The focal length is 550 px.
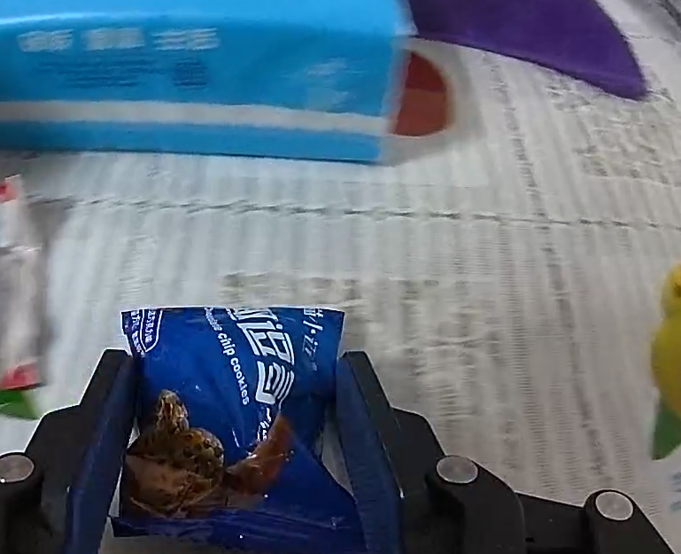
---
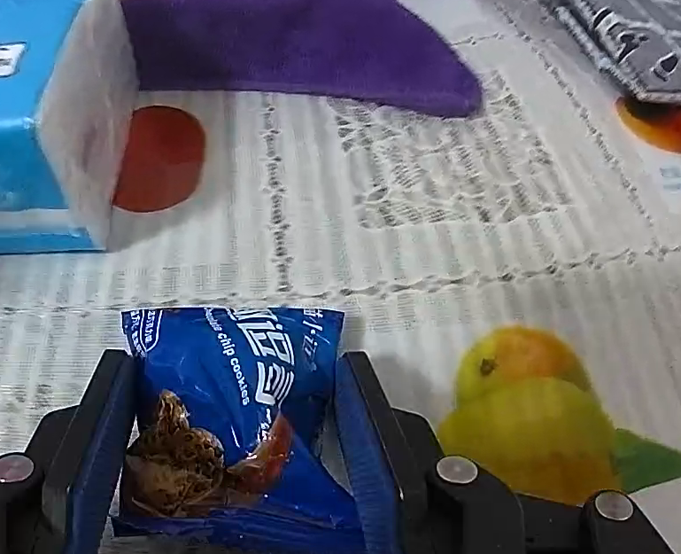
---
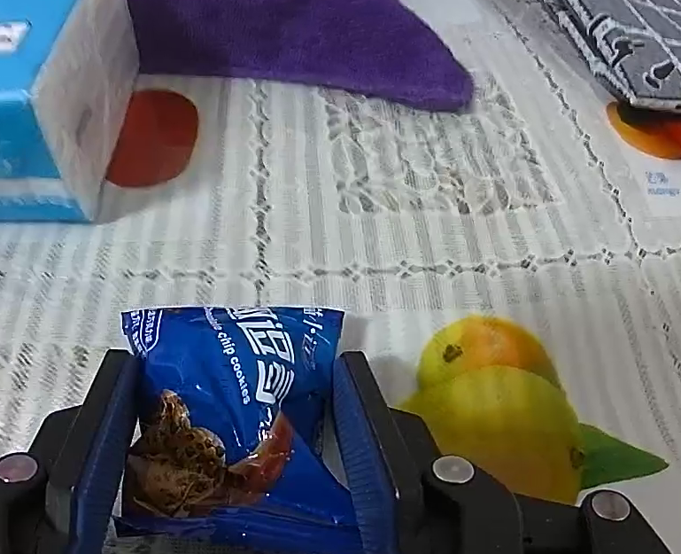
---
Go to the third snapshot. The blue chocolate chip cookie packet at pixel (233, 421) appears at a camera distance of 0.103 meters.
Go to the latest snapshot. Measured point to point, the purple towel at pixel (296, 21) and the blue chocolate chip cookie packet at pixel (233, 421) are 0.147 meters apart.
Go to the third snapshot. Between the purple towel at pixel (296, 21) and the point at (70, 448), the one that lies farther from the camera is the purple towel at pixel (296, 21).
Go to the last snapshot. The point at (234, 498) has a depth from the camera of 0.100 meters.
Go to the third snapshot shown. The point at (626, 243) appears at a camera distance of 0.165 meters.
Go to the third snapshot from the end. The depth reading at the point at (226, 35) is 0.125 meters.
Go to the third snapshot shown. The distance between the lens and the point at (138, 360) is 0.109 meters.
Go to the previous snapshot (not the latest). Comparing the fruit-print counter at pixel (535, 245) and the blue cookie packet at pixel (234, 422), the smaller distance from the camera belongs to the blue cookie packet.
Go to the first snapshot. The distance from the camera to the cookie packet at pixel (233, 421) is 0.103 meters.
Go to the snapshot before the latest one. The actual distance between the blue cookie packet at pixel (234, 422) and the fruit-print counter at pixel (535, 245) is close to 0.105 meters.
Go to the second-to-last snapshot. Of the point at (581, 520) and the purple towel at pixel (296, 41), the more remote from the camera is the purple towel at pixel (296, 41).
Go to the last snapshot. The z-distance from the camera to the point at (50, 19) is 0.122 meters.
